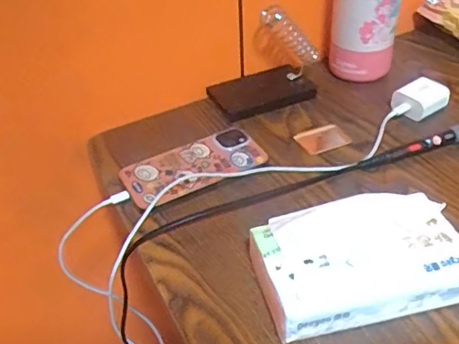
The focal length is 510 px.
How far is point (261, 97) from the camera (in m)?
0.59
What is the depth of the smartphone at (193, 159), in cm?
51.0
